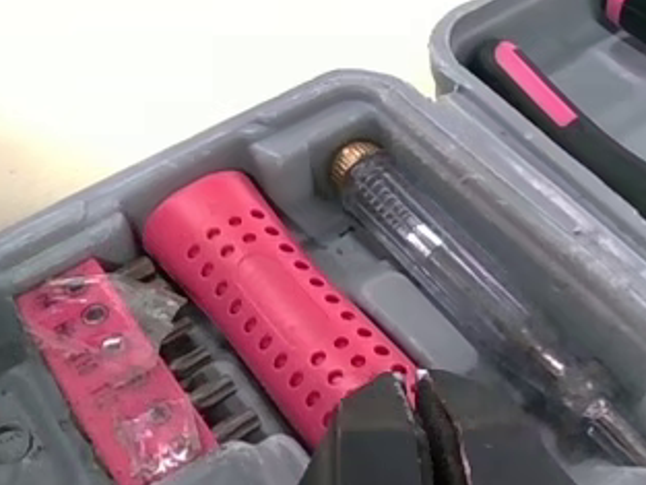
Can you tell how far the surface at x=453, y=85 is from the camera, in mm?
Estimated at 171 mm.
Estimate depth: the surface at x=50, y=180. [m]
Close to 0.179 m.
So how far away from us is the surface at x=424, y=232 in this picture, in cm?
I'd estimate 15.2 cm.
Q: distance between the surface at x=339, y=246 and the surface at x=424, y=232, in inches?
Around 0.6 in, point to point.
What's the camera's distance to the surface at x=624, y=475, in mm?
Estimated at 115 mm.
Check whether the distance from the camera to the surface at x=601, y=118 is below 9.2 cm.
no
